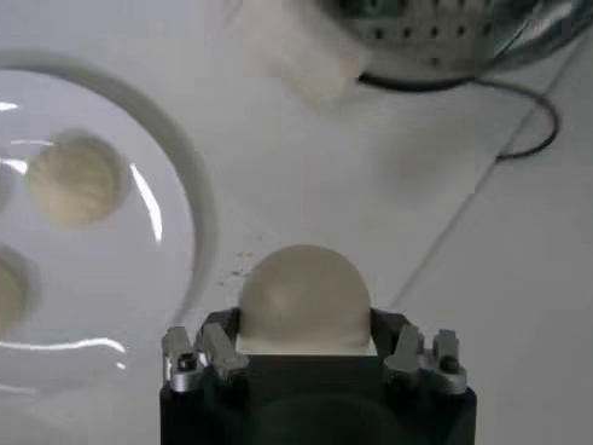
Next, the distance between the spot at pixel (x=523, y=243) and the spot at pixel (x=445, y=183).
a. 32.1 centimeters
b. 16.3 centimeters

b.

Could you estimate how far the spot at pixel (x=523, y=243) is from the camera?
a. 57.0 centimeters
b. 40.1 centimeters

a.

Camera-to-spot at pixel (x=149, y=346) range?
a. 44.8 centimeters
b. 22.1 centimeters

a.

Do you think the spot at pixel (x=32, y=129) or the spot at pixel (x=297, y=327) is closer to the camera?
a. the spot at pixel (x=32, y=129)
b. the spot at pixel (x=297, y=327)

b.

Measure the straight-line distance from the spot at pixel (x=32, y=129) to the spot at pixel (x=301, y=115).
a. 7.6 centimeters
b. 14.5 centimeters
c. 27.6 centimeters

c.

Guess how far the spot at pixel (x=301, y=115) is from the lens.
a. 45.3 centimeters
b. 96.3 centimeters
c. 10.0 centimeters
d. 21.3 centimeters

a.

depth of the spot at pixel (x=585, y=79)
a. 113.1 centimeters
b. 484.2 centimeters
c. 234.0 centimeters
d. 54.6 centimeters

d.

